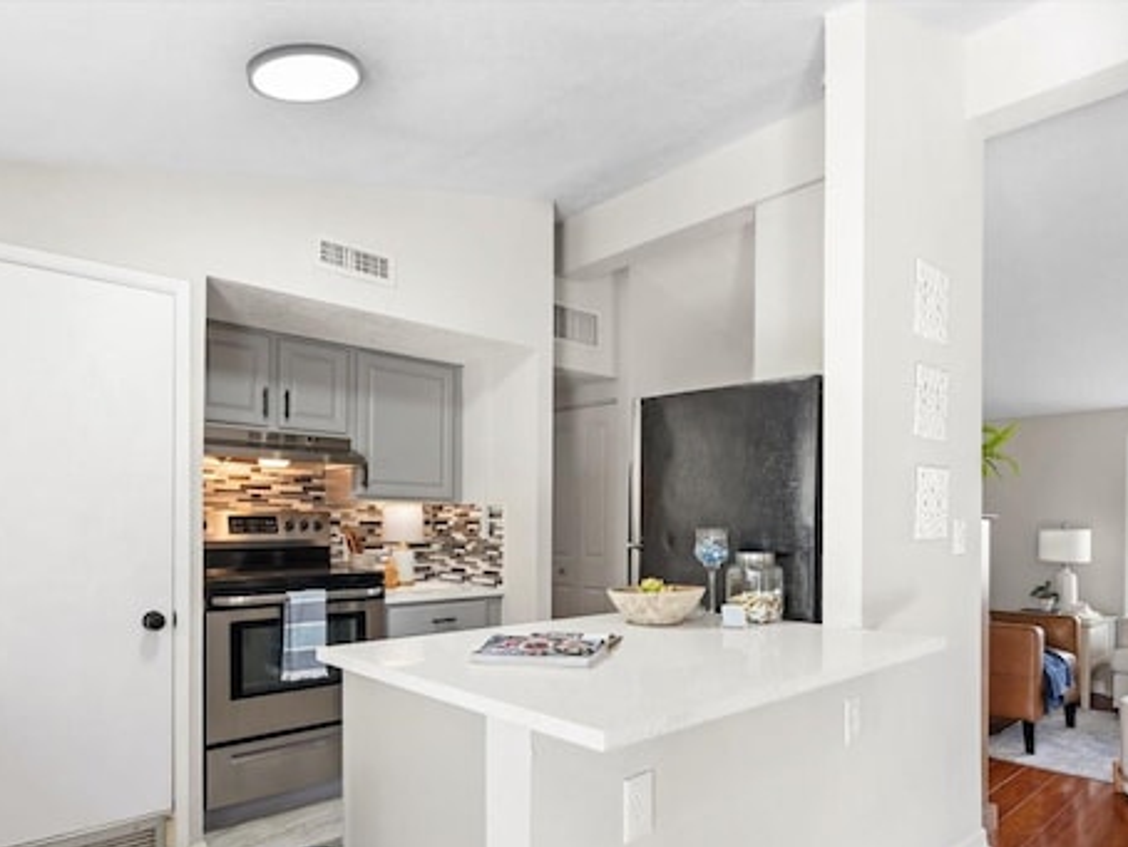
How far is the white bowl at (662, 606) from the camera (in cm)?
207.6
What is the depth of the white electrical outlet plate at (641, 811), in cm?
152.7
